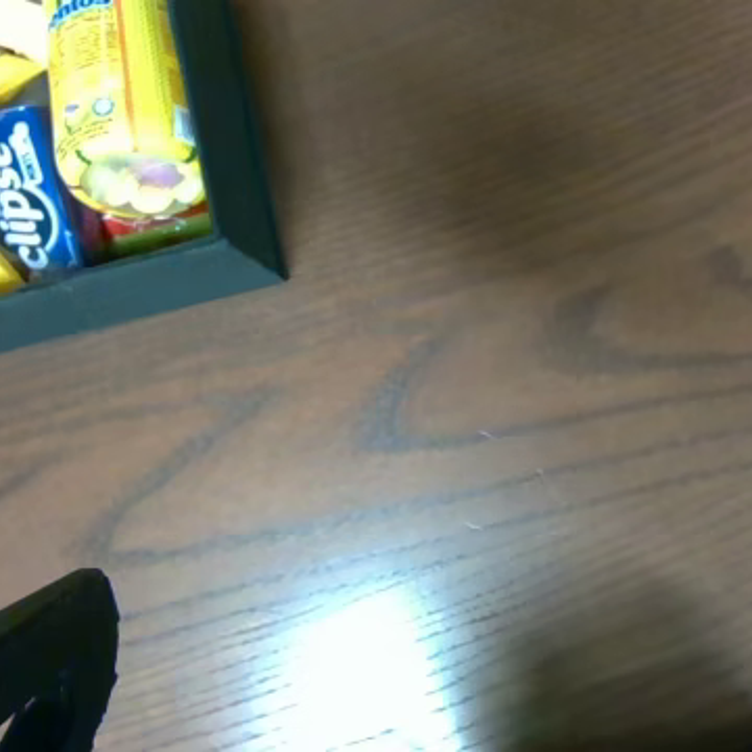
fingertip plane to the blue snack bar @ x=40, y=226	7.5 in
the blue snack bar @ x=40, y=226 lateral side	left
